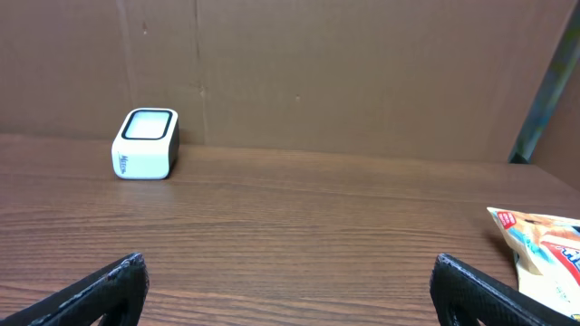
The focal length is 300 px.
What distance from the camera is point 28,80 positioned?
1.963 feet

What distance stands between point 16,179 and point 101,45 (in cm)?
28.1

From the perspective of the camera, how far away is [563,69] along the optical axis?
56.0cm

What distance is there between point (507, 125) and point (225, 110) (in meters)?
0.591

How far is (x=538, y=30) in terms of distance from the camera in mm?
531

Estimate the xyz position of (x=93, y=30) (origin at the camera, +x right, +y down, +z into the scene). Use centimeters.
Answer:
(-36.8, -25.0, 55.3)

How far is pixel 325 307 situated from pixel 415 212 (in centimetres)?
23.5

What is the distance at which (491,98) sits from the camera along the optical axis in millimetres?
585

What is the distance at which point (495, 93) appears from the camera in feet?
1.907

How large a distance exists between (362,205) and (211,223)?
23.0 centimetres

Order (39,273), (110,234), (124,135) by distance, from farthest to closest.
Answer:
(124,135) → (110,234) → (39,273)

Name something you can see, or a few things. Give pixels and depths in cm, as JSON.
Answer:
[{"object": "brown cardboard wall", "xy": [316, 73], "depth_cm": 57.6}]

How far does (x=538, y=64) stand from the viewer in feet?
1.822

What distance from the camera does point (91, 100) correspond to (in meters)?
0.611

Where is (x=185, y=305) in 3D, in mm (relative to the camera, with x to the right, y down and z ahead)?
(-99, 140, 284)

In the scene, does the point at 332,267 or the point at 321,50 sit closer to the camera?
the point at 332,267

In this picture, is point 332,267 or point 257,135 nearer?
point 332,267

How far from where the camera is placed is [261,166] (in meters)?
0.563
